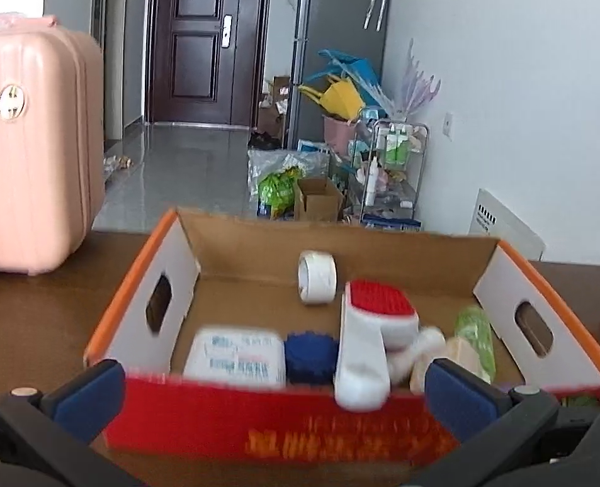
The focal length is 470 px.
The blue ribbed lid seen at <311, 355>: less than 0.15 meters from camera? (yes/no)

No

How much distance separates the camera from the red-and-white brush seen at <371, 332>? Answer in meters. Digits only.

0.285

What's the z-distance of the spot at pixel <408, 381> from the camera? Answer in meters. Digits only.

0.320

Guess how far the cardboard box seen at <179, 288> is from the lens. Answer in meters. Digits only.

0.383

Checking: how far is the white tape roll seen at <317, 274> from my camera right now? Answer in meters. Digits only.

0.407

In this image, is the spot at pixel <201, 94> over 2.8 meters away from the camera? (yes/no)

Yes

